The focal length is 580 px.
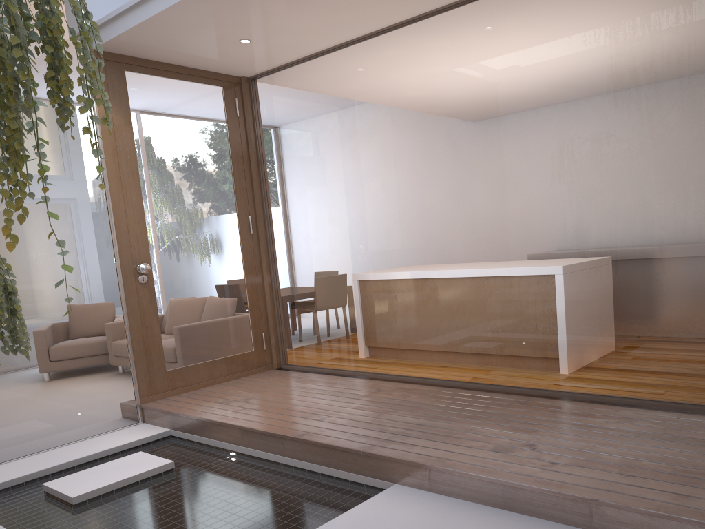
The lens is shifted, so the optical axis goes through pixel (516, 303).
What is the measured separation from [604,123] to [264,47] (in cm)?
262

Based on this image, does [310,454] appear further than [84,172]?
No

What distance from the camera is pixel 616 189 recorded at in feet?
10.4

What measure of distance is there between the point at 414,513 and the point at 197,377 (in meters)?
2.91

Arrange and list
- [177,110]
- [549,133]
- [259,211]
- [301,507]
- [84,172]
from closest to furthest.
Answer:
[301,507]
[549,133]
[84,172]
[177,110]
[259,211]

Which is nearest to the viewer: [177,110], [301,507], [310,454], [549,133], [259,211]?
[301,507]

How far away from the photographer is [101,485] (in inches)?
121

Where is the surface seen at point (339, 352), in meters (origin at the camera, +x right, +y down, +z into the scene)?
(-1.41, 0.39, 4.65)

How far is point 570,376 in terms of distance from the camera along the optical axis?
138 inches

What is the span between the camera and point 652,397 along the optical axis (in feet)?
10.6

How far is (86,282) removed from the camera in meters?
3.89

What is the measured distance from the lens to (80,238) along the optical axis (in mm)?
3861

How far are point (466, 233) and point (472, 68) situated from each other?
3.35 ft

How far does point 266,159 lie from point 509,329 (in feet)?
8.89

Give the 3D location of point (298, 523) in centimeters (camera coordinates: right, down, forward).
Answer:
(-95, 98, 259)

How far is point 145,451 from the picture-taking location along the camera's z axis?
3722 mm

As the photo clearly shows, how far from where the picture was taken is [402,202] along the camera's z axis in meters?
4.06

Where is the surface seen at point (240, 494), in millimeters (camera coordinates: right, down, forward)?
(-1380, 969, 2945)

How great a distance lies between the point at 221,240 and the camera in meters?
4.67

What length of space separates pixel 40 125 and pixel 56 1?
3.01 meters

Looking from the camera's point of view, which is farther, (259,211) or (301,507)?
(259,211)

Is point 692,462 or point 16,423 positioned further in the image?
point 16,423

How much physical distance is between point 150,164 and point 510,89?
9.00 feet
